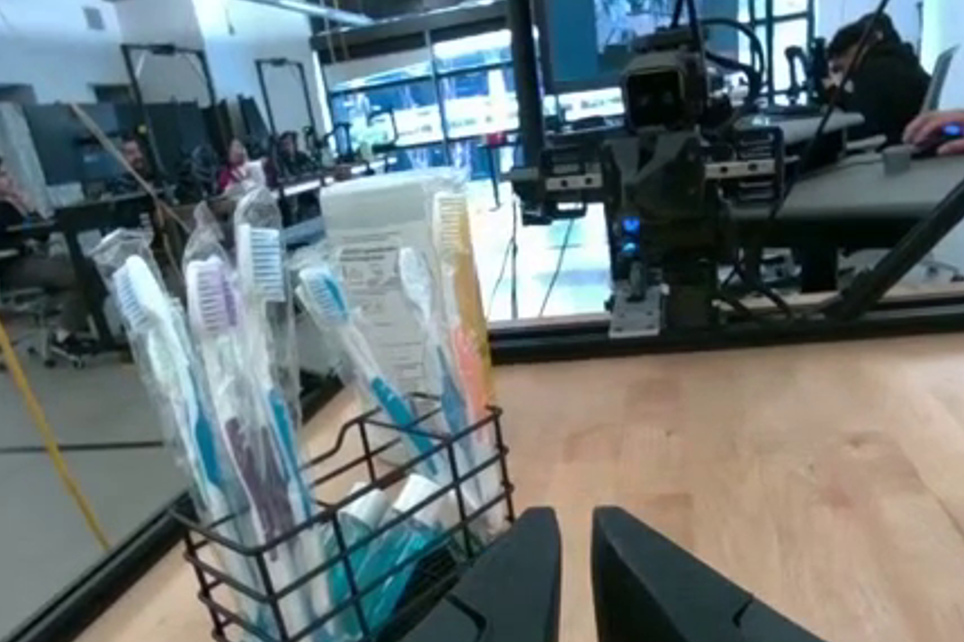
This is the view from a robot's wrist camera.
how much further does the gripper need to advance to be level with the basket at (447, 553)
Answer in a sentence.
In the pointing direction, the distance still to close between the jaws and the basket at (447, 553) is 224mm.
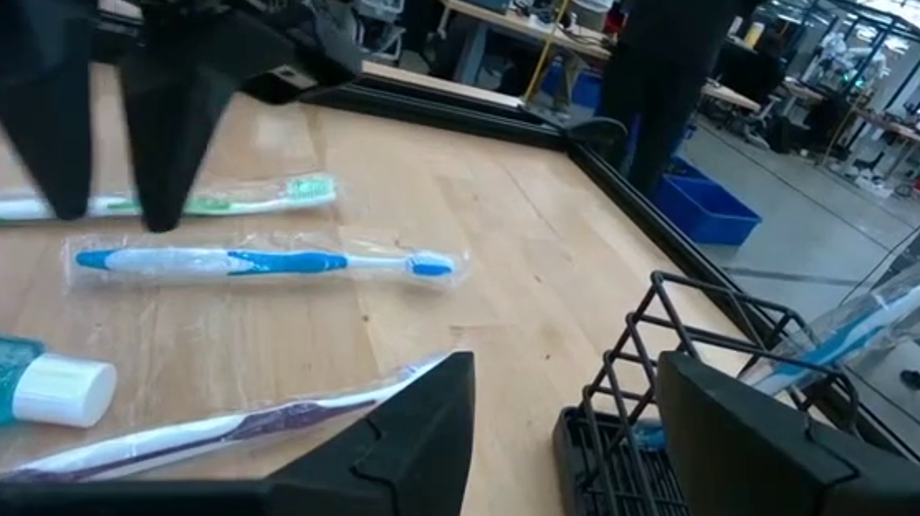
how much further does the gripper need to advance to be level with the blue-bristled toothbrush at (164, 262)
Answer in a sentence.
In the pointing direction, the distance still to close between the jaws and the blue-bristled toothbrush at (164, 262) is 149mm.
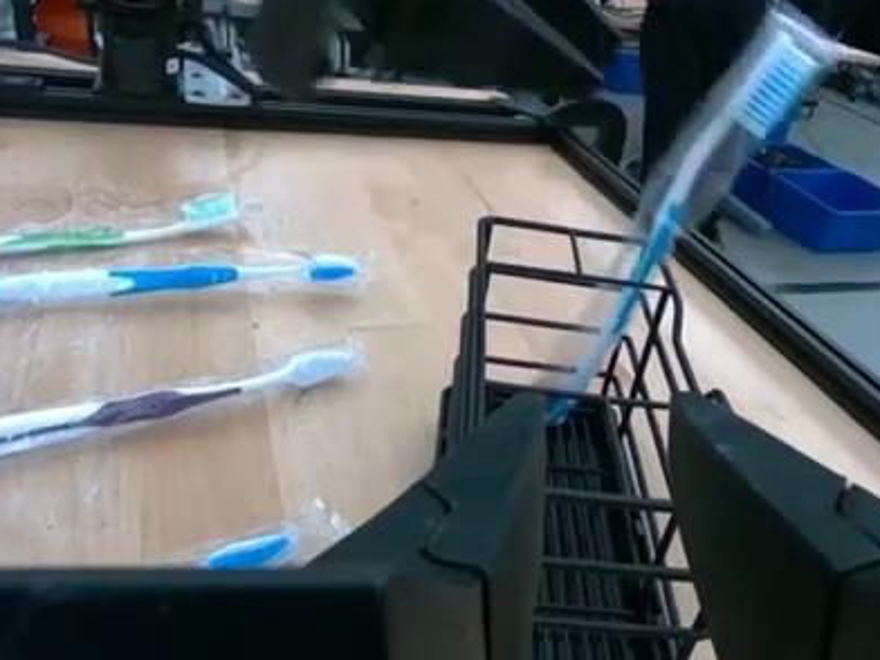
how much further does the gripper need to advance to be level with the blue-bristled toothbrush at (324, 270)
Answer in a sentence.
In the pointing direction, the distance still to close between the jaws and the blue-bristled toothbrush at (324, 270) is 287mm.
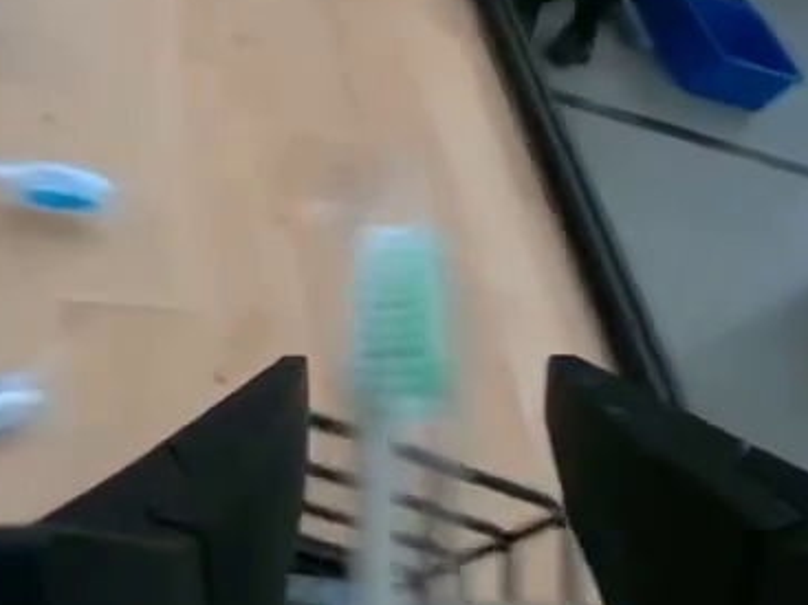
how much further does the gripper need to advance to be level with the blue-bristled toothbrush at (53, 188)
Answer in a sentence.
In the pointing direction, the distance still to close between the jaws and the blue-bristled toothbrush at (53, 188) is 145mm.
